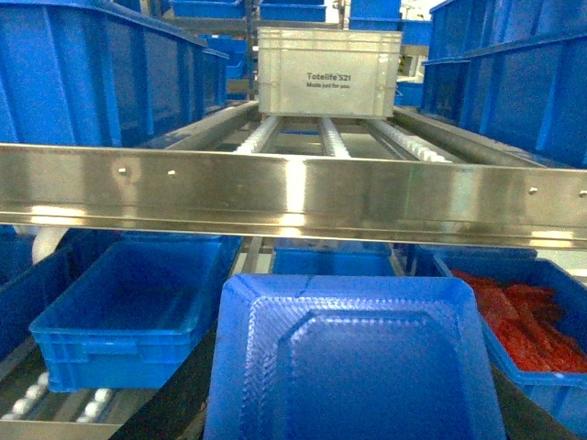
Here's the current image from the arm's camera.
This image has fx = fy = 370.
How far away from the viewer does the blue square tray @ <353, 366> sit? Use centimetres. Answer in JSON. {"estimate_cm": 6.2}
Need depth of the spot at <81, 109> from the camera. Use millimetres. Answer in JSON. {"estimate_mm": 406}
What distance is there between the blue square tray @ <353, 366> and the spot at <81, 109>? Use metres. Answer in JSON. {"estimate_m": 0.454}
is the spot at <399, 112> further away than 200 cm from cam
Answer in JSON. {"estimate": false}
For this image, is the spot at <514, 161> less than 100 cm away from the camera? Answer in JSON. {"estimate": true}
